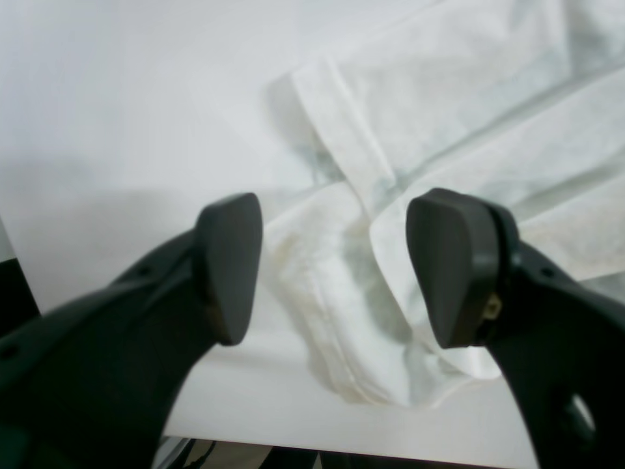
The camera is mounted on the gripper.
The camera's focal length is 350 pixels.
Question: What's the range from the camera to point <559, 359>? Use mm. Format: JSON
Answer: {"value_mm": 63}

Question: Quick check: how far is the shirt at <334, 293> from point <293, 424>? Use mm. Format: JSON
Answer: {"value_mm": 110}

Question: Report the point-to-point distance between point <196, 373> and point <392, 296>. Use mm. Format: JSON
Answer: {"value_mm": 164}

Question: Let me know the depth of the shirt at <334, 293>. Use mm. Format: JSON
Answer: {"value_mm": 187}

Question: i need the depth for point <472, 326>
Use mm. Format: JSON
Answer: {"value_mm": 79}

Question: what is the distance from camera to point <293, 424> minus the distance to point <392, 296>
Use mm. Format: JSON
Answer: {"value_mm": 56}

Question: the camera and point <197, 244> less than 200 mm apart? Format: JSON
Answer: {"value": true}

